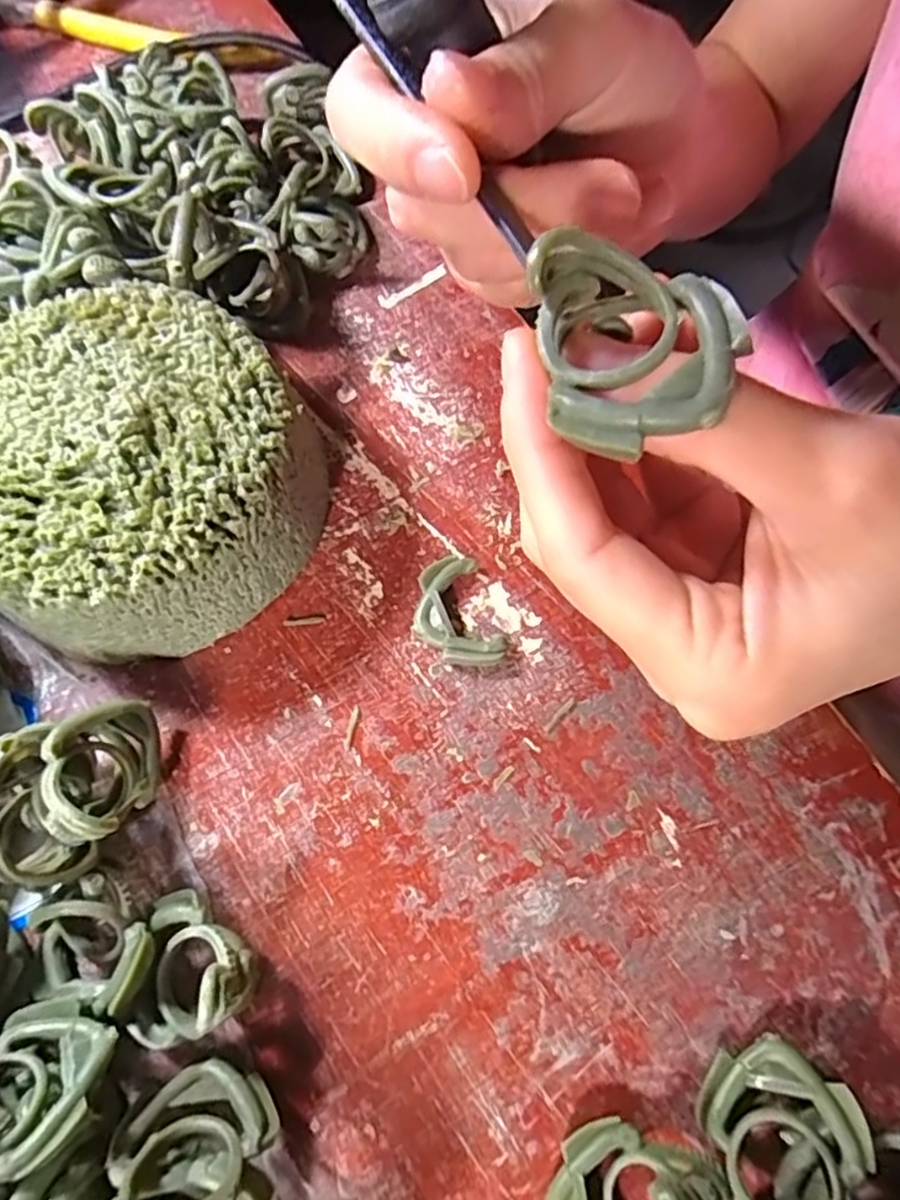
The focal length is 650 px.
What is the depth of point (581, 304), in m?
0.104
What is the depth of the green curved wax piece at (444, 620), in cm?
20.1
